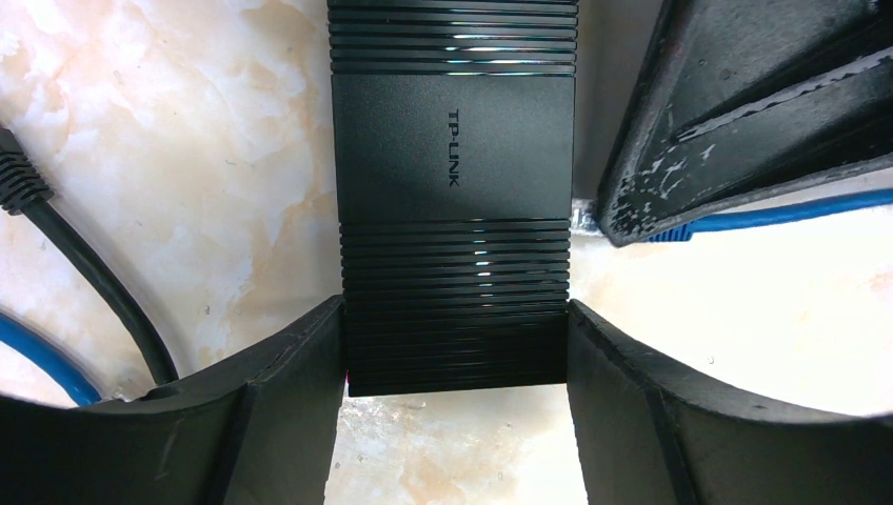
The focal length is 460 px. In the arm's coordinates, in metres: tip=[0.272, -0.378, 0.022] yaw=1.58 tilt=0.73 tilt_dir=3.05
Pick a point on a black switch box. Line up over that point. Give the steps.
Black switch box: pixel (455, 147)
Going straight down, the gripper lands at: (454, 311)
Offset right in the picture ≈ -0.002 m
Offset up in the picture ≈ 0.050 m
Picture right, in the arm's axes = (cos(yaw), sin(yaw)) = (cos(1.58), sin(1.58)) = (-0.009, 1.000)
Picture up, in the arm's axes = (-sin(yaw), cos(yaw)) = (-1.000, -0.009)
Move = offset right · picture right + offset up · picture up = -0.002 · (-0.009, 1.000) + 0.050 · (-1.000, -0.009) = (-0.050, -0.002) m
Goal = tip + move = (0.272, -0.378) + (-0.050, -0.002) = (0.222, -0.380) m
Distance to move = √((-0.050)² + (-0.002)²) = 0.050 m
Already lined up (within 0.02 m)? 0.050 ≥ 0.02, so no
